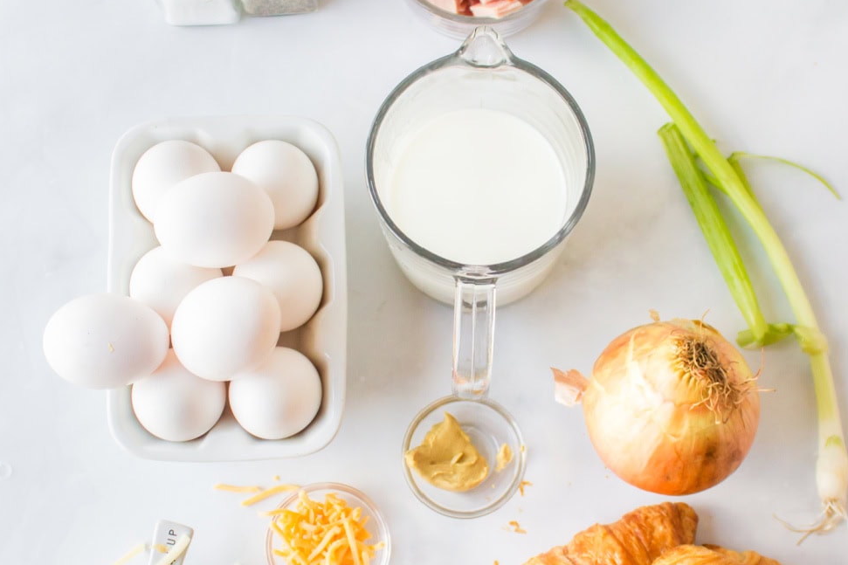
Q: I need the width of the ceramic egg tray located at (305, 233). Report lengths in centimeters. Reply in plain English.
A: The ceramic egg tray located at (305, 233) has a width of 11.2 centimeters.
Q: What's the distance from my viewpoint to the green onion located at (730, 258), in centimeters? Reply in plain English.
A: The green onion located at (730, 258) sits 68.4 centimeters from the camera.
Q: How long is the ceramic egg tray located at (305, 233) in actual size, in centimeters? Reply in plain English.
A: The span of the ceramic egg tray located at (305, 233) along its longest direction is 16.1 centimeters.
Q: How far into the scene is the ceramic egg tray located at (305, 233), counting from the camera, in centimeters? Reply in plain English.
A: In camera coordinates, the ceramic egg tray located at (305, 233) has a depth of 65.3 centimeters.
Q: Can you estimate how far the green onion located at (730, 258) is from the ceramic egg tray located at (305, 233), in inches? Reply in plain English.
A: In the real scene, the ceramic egg tray located at (305, 233) and the green onion located at (730, 258) are separated by 8.5 inches, point to point.
